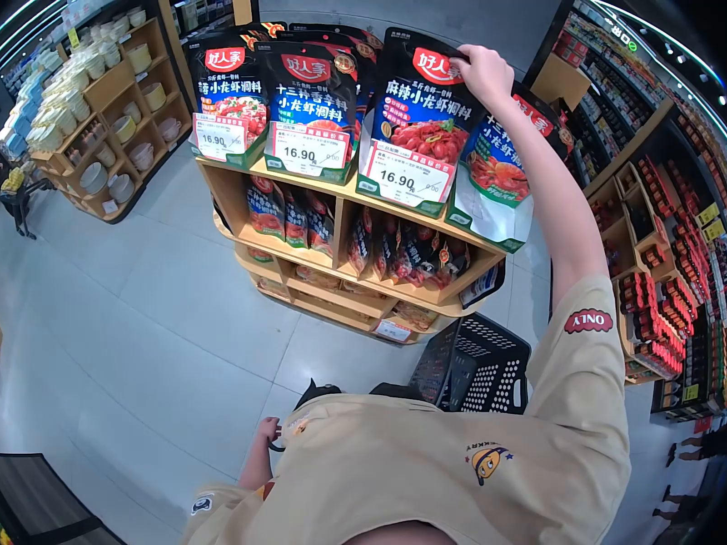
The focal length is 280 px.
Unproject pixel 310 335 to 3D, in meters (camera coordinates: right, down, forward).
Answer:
(-0.284, 0.337, 1.450)

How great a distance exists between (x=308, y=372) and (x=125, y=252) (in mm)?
1596

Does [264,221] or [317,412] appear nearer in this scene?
[317,412]

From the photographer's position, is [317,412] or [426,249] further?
[426,249]

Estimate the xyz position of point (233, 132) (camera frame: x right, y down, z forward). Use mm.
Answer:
(-248, -278, 454)

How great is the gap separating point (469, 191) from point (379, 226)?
292mm

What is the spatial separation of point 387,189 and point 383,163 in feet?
0.167

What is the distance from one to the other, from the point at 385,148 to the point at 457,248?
32.5cm

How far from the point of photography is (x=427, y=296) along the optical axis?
86.7 centimetres

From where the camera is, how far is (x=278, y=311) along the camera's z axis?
1.446m

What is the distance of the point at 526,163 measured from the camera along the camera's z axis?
270mm

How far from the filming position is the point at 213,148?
49.2 cm

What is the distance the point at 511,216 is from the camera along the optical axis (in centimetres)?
55.0

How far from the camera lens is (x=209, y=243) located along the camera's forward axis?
138.4 cm

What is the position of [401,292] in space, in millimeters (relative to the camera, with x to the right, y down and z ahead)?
(122, 61, 876)

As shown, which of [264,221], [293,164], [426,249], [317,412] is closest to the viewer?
[317,412]

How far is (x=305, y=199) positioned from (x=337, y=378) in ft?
3.360

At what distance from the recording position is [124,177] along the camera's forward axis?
60.55 inches

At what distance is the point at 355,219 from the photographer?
2.499ft

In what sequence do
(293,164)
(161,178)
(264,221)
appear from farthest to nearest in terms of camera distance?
(161,178) → (264,221) → (293,164)

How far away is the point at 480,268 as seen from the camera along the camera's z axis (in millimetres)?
620

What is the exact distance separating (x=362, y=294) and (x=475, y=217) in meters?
0.680

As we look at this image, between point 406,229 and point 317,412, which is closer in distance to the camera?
point 317,412
